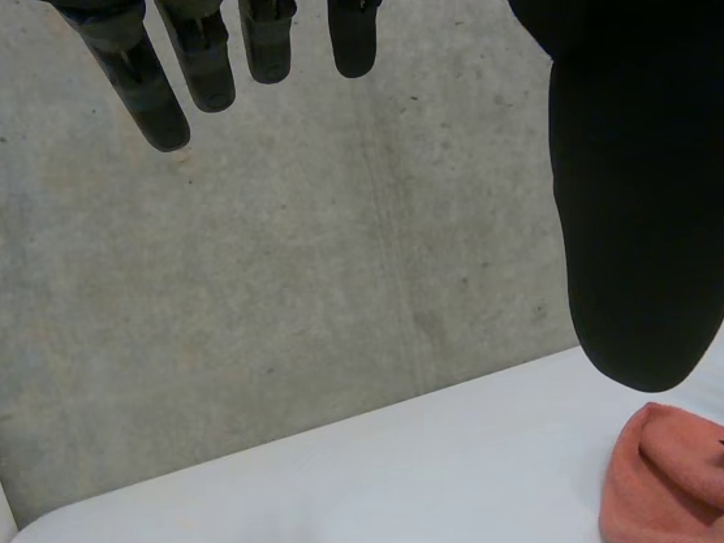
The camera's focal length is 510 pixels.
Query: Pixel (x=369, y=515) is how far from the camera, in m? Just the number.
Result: 0.52
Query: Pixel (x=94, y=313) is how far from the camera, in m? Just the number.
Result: 0.66
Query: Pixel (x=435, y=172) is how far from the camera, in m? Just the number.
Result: 0.73
